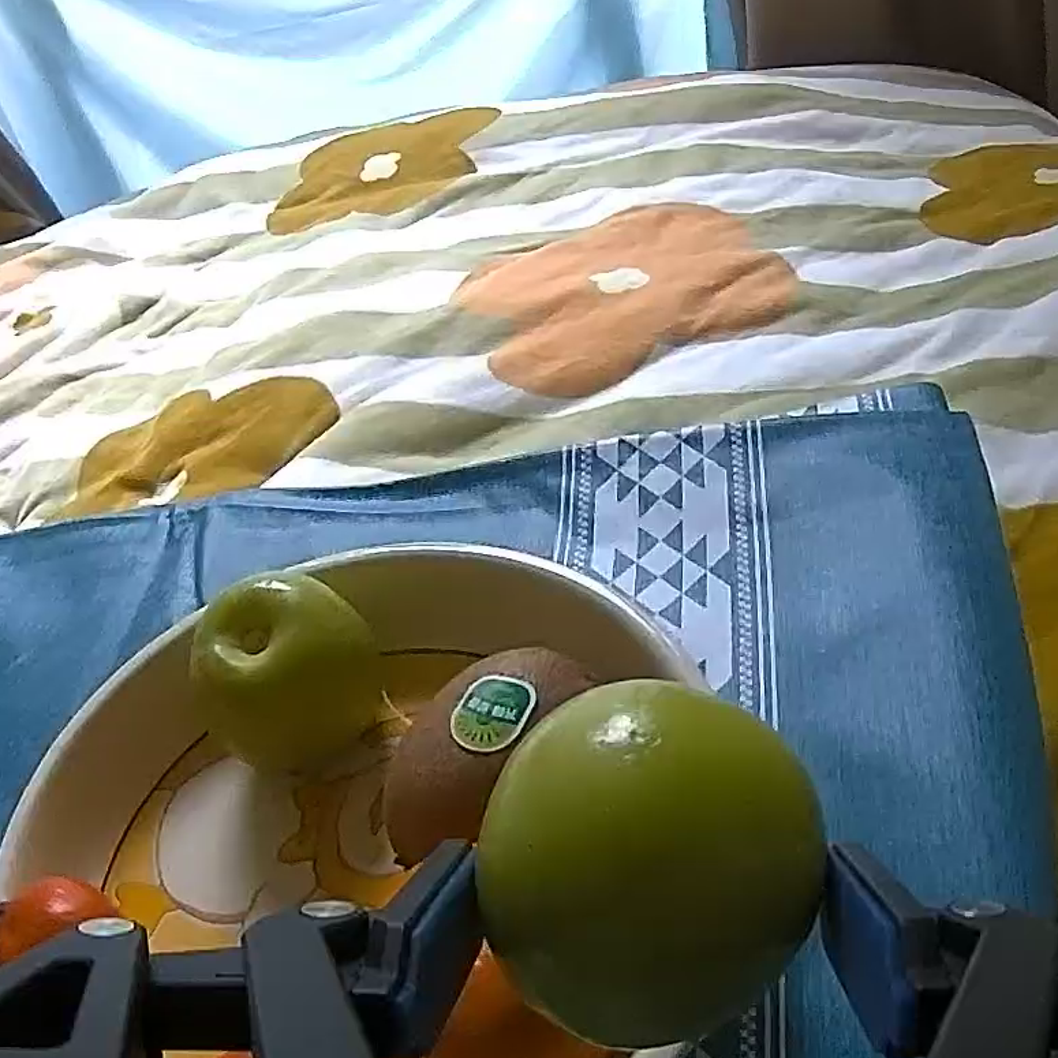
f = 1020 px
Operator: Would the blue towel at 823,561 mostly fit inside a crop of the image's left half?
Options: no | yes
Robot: no
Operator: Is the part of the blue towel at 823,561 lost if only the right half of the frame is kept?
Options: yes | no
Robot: no
